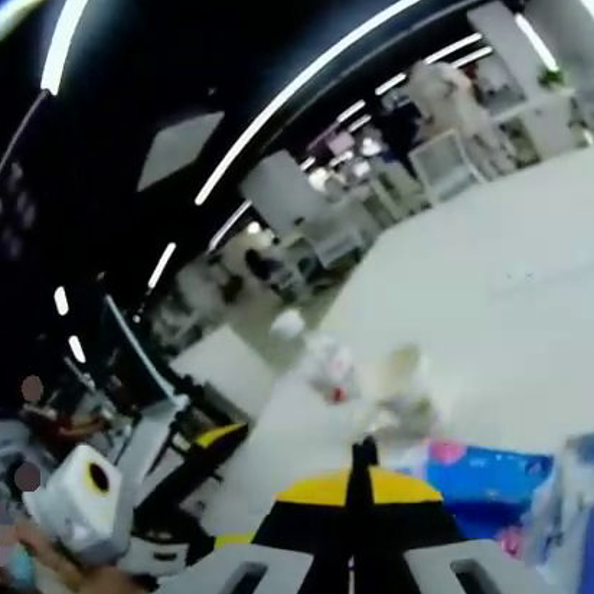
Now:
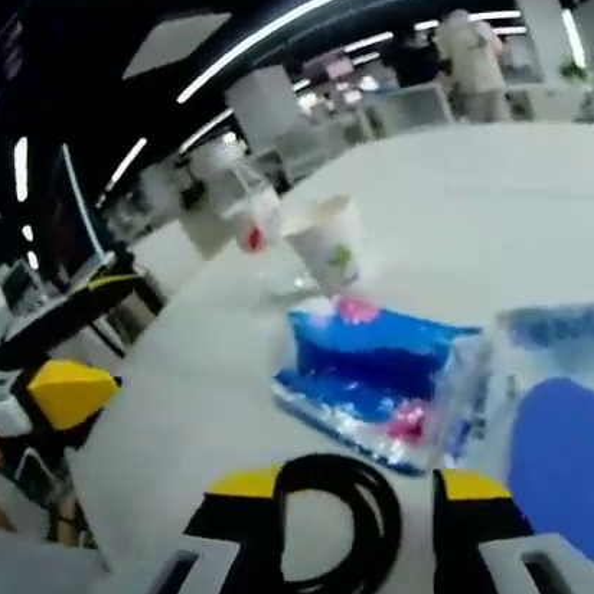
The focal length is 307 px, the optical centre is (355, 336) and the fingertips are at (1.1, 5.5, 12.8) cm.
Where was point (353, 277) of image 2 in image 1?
[435, 418]
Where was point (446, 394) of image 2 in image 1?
[531, 519]
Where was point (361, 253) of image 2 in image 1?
[437, 397]
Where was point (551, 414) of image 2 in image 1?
out of view
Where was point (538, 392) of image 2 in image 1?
out of view
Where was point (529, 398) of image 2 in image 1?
out of view
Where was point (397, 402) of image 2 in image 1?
[495, 533]
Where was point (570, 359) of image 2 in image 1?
out of view
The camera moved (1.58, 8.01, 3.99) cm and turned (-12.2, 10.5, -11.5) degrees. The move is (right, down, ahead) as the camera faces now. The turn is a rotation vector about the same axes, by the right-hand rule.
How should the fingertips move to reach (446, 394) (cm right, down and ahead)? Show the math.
Match in image 1: (531, 519)
Lens distortion: too large to triangulate
Estimated depth ≈ 15.3 cm
Right of the camera ≈ 4.7 cm
Down from the camera ≈ 3.0 cm
Offset = (right, down, depth) − fingertips = (4.7, 3.0, 15.3) − (1.1, 5.5, 12.8) = (3.6, -2.5, 2.5) cm
If I closed now, would that point be between the fingertips? no
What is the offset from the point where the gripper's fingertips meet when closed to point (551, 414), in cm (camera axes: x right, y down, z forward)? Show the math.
Match in image 1: out of view, so can't triangulate
Estimated depth ≈ 13.4 cm
Right of the camera ≈ 10.3 cm
Down from the camera ≈ 4.1 cm
Offset = (right, down, depth) − fingertips = (10.3, 4.1, 13.4) − (1.1, 5.5, 12.8) = (9.2, -1.4, 0.6) cm
If I closed now, would that point be between the fingertips? no
